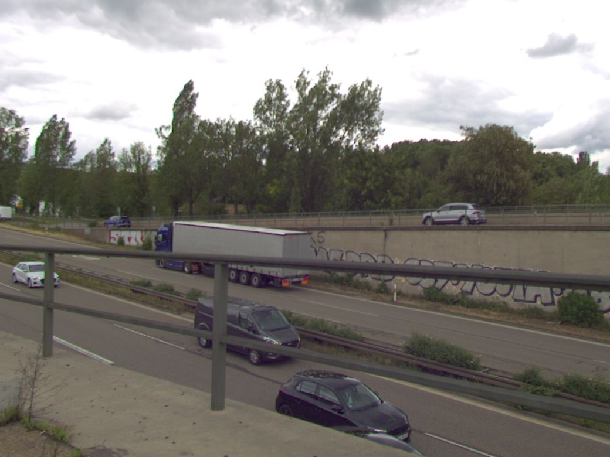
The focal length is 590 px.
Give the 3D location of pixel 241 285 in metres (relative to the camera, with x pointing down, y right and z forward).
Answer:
(4.08, -4.69, 43.70)

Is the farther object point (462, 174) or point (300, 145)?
point (300, 145)

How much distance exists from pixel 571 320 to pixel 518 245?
506 cm

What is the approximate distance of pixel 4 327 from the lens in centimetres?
2787

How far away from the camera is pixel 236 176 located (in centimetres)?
6430

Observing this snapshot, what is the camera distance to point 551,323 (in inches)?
1276

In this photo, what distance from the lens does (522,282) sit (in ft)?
112

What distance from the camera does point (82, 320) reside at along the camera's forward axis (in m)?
30.1

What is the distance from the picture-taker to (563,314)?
32.0 meters

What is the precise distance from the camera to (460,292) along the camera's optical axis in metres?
37.0

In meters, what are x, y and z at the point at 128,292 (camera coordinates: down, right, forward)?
(3.80, -10.92, 36.68)

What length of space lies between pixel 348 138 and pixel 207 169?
1779 centimetres

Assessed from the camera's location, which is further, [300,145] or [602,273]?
[300,145]

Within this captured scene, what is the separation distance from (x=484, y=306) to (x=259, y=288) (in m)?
15.2

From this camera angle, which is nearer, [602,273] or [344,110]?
[602,273]

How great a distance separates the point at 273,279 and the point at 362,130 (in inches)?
1331

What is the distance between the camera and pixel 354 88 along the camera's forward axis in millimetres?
63609

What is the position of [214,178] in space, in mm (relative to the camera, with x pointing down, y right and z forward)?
(-5193, -9537, 61945)

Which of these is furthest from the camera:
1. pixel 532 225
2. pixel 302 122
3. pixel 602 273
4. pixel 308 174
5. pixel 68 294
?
pixel 302 122

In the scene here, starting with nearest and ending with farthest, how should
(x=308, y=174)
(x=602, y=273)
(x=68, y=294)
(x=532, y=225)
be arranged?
(x=602, y=273)
(x=68, y=294)
(x=532, y=225)
(x=308, y=174)

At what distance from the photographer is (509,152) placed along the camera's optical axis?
45.5 meters

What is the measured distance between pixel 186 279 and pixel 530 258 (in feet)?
83.3

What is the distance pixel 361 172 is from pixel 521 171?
1606 centimetres
